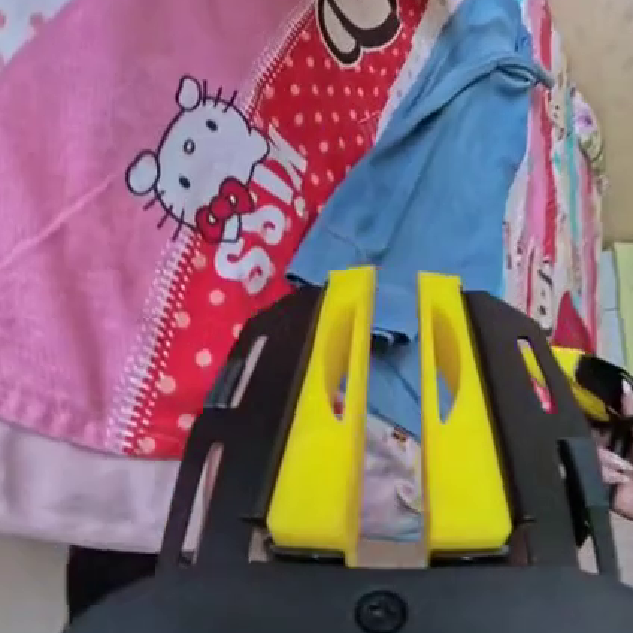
**Question:** What depth does the camera see the spot at (471, 33) at (centimetres)? Round it. Don't use digits.
**Answer:** forty-four centimetres

**Question:** Which is farther out, the spot at (115, 66) or the spot at (593, 108)?
**Answer:** the spot at (593, 108)

**Question:** What's the range from the camera to the spot at (203, 278) (centimetres)? Round it. Don't use digits.
**Answer:** nineteen centimetres

**Question:** the spot at (196, 157) or the spot at (353, 57) nearer to camera
**Answer:** the spot at (196, 157)

**Question:** please estimate depth for the spot at (305, 158)
(Unit: centimetres) Round it. Don't use digits.
**Answer:** twenty-five centimetres

**Question:** If you measured straight from the spot at (471, 33) to the spot at (196, 157) with a ruler, what would you get (centimetres)? Round it. Don't use digits.
**Answer:** forty-six centimetres

